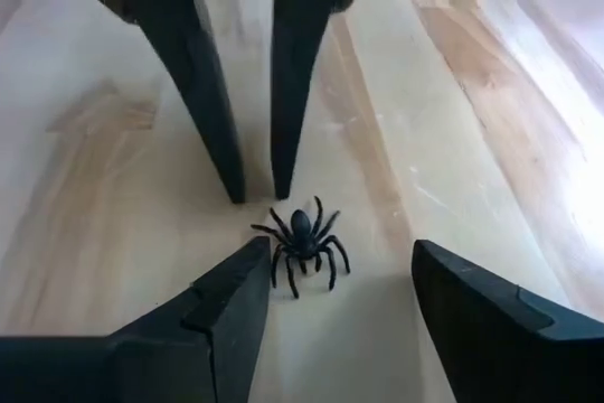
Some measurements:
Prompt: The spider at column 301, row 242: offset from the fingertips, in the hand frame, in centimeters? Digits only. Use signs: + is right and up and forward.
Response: (-1.5, 0.9, -0.4)

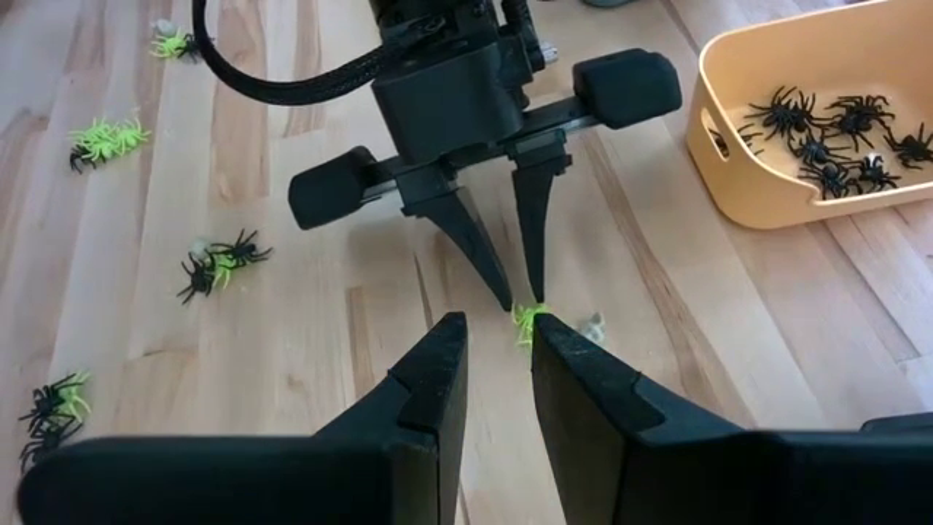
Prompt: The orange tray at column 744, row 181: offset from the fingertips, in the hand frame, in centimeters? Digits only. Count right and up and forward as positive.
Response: (12.9, 0.9, 13.7)

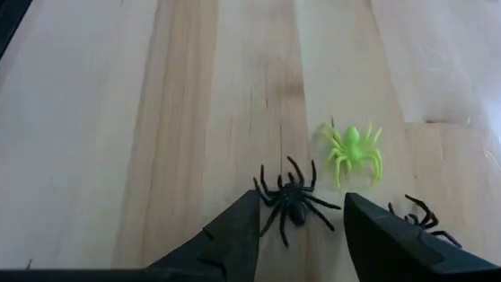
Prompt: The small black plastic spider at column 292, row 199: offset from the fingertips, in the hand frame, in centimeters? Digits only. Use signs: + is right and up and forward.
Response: (-0.6, 0.2, 0.4)

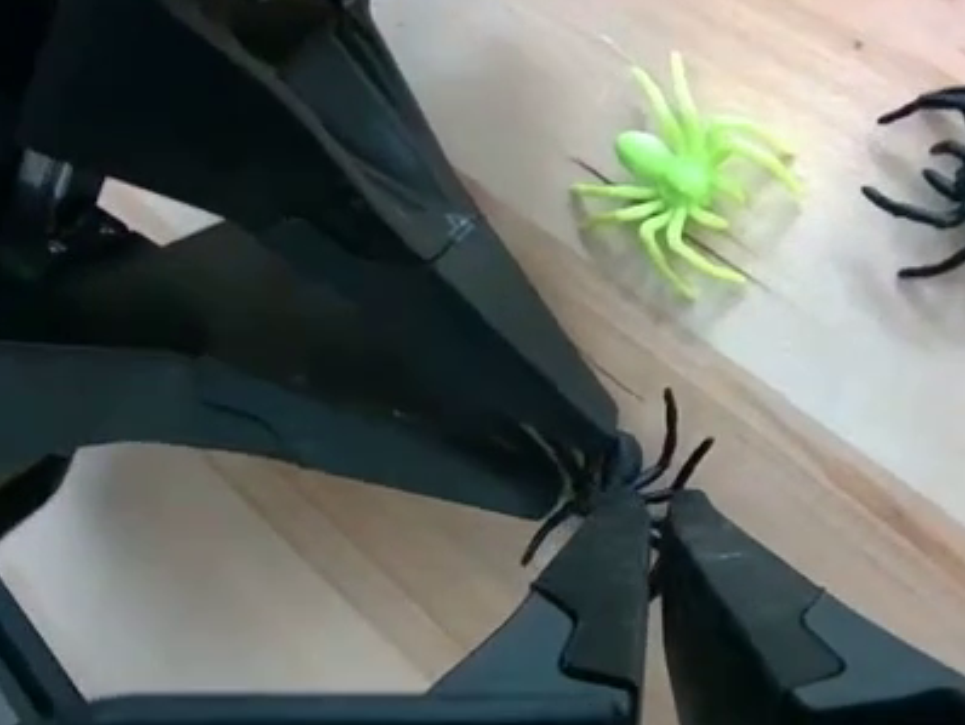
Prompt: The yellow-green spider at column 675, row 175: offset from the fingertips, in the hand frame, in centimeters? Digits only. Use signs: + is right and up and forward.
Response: (0.1, 4.7, 1.8)

